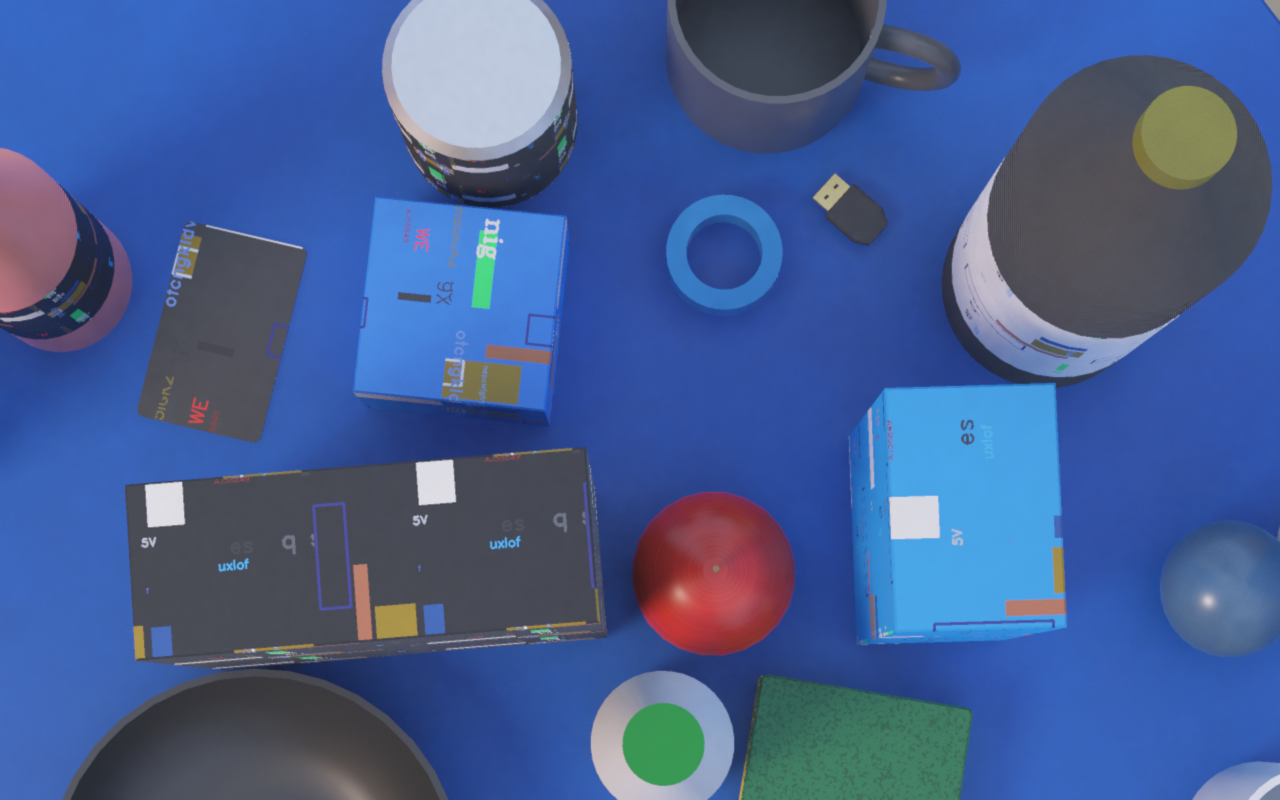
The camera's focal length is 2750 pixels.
How much farther from the viewer is the plug at column 851, row 211 than the box at column 366, row 560?
approximately 8.1 inches
Which of the spot at column 347, row 265 and the bottle at column 662, row 739 is at the greater distance from the camera?
the spot at column 347, row 265
How far from the camera would you say the spot at column 1219, row 721 is?
approximately 45.3 inches
